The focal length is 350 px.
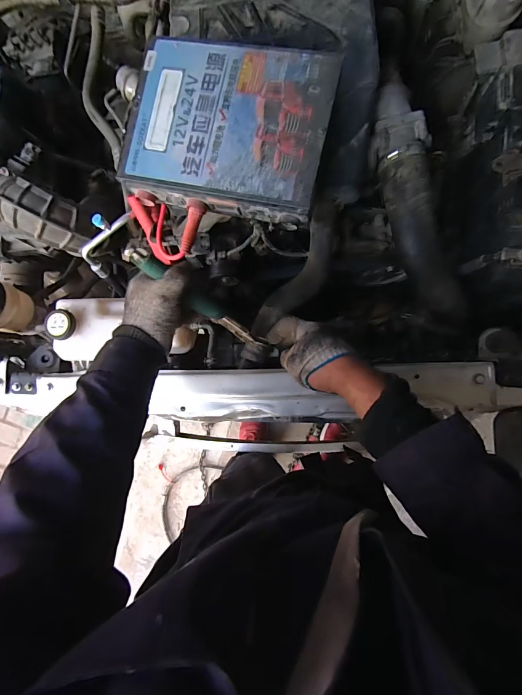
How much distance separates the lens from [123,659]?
0.164 metres

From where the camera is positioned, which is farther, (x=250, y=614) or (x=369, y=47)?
(x=369, y=47)

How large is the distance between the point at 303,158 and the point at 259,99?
10.5 cm

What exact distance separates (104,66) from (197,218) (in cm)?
52.7

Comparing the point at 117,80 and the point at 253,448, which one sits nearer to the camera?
the point at 117,80

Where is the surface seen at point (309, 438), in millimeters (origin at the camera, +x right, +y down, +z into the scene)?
(194, 360, 1392)

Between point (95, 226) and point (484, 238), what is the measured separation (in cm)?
67.3

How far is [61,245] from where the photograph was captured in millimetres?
615

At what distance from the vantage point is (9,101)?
632 millimetres

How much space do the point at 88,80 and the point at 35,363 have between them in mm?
575

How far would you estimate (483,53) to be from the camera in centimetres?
57.9

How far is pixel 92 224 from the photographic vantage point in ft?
2.039

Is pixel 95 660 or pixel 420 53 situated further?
pixel 420 53

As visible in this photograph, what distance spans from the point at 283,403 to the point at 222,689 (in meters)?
0.387

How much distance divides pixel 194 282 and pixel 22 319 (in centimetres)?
37.6

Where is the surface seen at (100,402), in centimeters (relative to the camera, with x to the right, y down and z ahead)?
(-16.7, 5.7, 36.4)

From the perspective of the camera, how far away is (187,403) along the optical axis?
0.557m

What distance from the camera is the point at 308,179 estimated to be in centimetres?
47.5

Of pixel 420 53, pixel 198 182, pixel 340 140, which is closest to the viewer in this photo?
pixel 198 182

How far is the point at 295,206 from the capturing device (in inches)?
18.92

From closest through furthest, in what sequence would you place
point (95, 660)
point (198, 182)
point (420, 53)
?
point (95, 660), point (198, 182), point (420, 53)

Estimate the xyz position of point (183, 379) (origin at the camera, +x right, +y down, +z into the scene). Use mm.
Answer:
(-122, 51, 552)

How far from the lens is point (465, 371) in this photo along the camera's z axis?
497 mm
